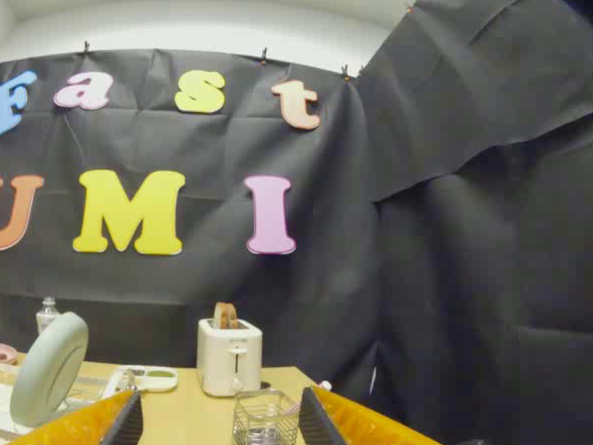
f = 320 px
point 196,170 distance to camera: 1.004 m
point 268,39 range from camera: 1.295 m
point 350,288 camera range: 1.079 m
